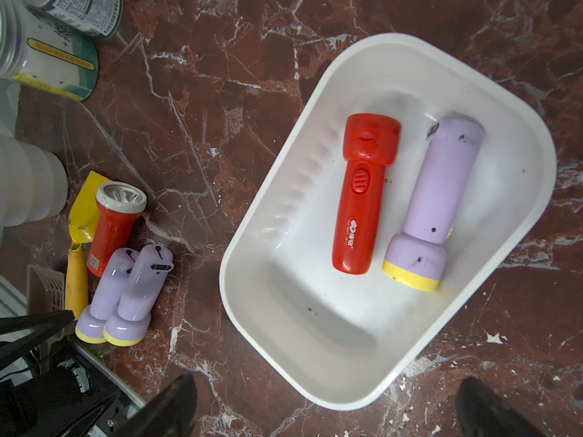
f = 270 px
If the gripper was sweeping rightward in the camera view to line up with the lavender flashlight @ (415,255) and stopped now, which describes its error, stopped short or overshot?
stopped short

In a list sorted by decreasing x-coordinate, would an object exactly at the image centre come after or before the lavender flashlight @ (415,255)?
after

